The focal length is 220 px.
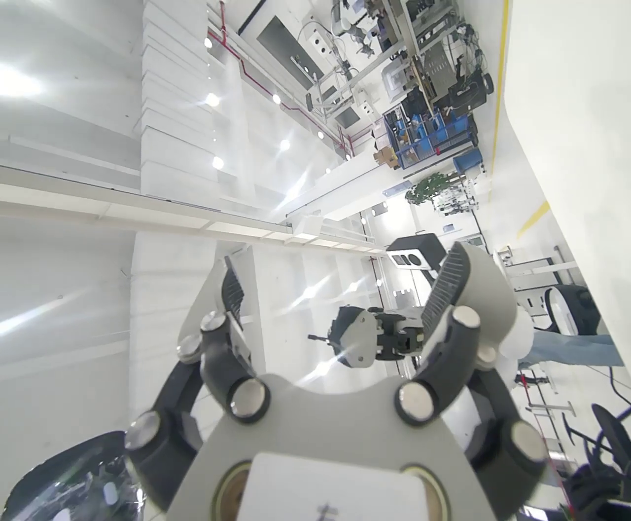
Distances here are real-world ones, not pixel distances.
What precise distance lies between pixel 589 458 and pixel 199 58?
7.493 metres

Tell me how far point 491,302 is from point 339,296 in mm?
6816

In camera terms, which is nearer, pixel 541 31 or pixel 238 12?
pixel 541 31

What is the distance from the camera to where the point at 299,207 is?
6.539 metres

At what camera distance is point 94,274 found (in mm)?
3572

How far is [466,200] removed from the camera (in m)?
5.709

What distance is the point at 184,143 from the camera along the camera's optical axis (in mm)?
4311

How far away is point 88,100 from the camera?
338.0 centimetres

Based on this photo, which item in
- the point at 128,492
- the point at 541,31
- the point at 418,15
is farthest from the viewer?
the point at 418,15

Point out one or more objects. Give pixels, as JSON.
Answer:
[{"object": "tie", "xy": [316, 338]}]

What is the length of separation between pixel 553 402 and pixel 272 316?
5.448 metres

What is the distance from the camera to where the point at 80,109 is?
10.792 ft

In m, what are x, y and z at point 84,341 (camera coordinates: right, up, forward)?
(-3.783, -1.473, 3.318)

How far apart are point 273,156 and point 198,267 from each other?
11.486ft

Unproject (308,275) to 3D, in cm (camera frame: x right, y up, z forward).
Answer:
(-73.2, -87.7, 620.8)

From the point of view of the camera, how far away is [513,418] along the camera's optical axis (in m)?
0.063

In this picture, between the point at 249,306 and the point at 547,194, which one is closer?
the point at 547,194

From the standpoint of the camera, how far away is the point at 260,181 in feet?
18.361
